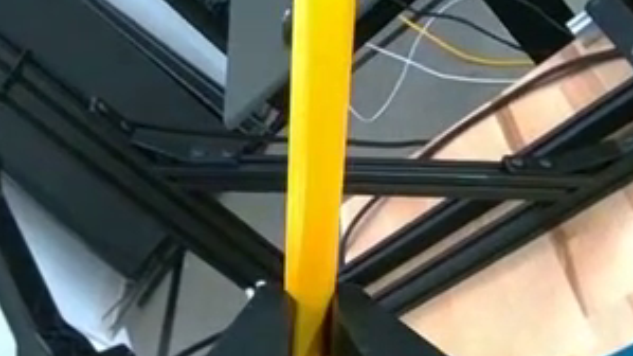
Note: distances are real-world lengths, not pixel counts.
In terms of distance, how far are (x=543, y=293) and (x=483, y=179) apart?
89 mm

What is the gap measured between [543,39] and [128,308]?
265.0 cm

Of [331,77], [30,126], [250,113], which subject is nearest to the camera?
[331,77]

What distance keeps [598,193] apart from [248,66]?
2.087ft

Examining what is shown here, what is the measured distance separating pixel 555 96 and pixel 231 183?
0.971ft

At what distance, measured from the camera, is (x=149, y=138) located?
1.582ft

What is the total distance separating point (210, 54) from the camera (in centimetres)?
339.1

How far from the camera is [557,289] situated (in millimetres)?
484

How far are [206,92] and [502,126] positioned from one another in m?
2.626

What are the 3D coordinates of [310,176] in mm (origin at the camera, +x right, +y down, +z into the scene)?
(-1, 0, 92)

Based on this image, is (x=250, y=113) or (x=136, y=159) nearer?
(x=136, y=159)

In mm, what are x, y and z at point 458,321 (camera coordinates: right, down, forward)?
(106, 108, 528)

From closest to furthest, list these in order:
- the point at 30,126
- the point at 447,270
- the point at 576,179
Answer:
the point at 30,126
the point at 576,179
the point at 447,270

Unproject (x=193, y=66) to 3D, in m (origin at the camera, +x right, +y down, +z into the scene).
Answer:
(-0.583, -0.522, 3.203)

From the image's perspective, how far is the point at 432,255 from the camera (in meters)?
0.582

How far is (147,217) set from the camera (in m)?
0.498

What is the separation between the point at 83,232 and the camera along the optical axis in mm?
2981

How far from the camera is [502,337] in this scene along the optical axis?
490 mm

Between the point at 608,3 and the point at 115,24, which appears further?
the point at 115,24

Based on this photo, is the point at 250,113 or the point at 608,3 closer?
the point at 608,3

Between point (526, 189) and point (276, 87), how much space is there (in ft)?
1.609

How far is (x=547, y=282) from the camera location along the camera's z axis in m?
0.495

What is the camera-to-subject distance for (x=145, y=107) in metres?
2.946
